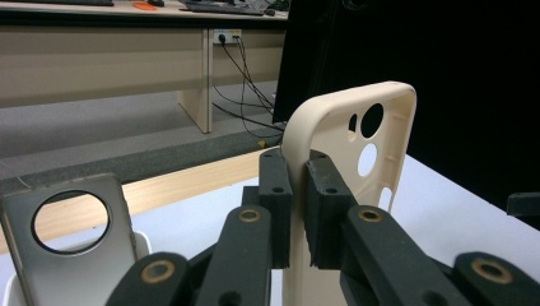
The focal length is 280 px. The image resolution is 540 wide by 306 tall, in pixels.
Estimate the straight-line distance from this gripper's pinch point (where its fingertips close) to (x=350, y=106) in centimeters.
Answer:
4.1

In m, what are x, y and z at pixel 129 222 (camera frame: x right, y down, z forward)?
(-0.125, 0.062, 0.245)

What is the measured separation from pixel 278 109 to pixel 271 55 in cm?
39.3

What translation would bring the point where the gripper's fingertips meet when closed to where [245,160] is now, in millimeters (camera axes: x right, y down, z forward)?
(-60, 6, 452)

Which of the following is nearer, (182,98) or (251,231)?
(251,231)

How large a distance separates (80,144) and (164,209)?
158.1cm

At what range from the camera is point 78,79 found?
4.450 ft

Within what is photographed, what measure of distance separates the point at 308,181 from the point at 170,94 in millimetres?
2482

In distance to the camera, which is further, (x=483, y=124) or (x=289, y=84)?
(x=289, y=84)

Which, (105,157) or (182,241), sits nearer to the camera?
(182,241)

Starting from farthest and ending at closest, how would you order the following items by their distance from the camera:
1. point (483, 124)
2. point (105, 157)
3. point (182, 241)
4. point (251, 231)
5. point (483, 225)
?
point (105, 157)
point (483, 124)
point (483, 225)
point (182, 241)
point (251, 231)

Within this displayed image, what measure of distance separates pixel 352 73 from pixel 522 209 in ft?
3.791

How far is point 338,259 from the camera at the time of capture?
0.082 meters

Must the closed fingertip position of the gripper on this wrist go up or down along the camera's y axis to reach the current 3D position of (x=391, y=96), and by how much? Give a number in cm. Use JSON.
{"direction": "up", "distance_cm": 4.1}

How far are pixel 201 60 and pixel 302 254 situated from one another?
65.13 inches

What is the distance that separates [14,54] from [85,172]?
60.4cm

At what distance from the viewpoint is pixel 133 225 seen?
37.3 centimetres

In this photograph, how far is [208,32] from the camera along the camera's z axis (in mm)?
1516

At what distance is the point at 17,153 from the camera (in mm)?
1516

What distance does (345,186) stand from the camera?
8.0cm

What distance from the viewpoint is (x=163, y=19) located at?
108.9cm

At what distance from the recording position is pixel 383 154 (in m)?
0.204

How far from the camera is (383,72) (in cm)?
120.1

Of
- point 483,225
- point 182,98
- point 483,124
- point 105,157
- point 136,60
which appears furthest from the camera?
point 182,98

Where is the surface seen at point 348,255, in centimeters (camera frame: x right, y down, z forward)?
(2.1, 2.7, 7.3)

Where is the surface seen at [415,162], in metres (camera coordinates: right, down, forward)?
(0.312, 0.020, 0.587)

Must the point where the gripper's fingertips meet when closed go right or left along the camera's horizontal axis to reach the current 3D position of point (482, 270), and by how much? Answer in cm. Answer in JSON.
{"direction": "right", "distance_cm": 3.2}
